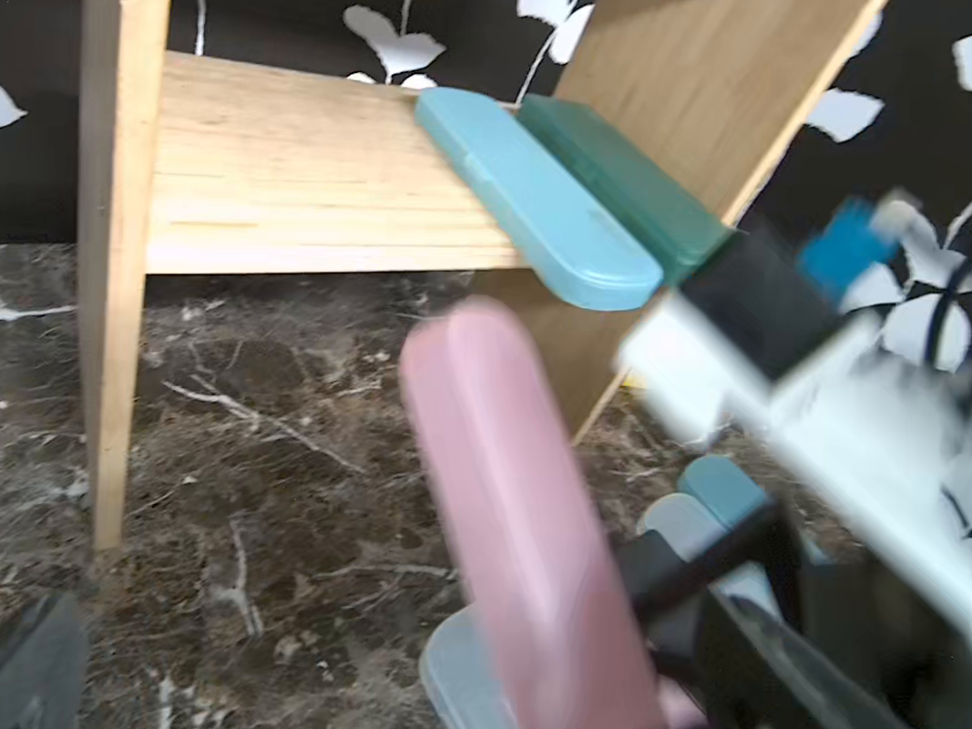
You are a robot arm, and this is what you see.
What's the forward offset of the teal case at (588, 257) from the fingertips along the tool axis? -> 22.7 cm
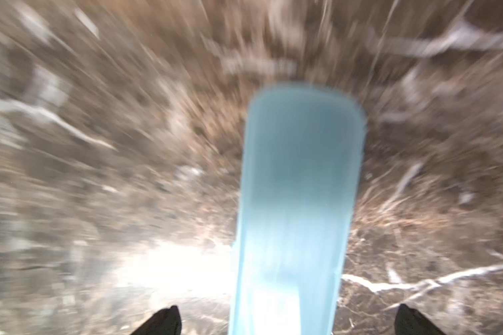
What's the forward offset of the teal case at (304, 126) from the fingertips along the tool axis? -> 8.8 cm
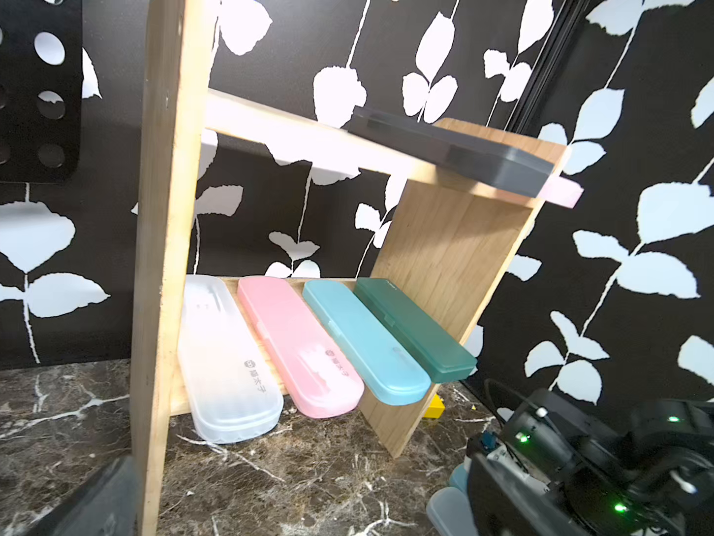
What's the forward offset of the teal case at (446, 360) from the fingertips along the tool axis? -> 25.5 cm
